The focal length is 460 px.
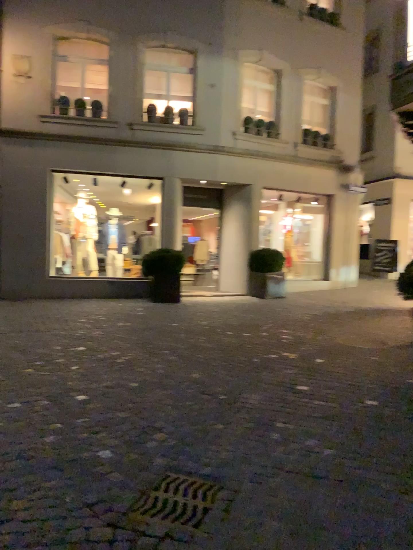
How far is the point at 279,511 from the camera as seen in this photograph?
2311 mm

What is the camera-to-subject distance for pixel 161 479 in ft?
8.60

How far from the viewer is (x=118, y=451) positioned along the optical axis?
115 inches

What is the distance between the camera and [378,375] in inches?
179

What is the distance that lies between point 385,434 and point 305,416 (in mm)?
587

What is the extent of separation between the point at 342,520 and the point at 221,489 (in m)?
0.65

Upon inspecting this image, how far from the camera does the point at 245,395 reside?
4.00m

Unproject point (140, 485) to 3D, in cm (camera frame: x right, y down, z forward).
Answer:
(-37, 121, 254)

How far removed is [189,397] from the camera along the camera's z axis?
12.9 feet

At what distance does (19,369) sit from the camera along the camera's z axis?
4.32m

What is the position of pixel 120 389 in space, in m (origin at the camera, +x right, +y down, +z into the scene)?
(-0.76, 1.06, 4.04)

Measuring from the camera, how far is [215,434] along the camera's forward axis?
3.23 meters

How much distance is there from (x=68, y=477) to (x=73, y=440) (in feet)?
1.52

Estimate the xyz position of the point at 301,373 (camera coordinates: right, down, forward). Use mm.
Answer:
(963, 1059, 4598)

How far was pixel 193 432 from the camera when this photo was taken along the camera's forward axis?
10.7ft
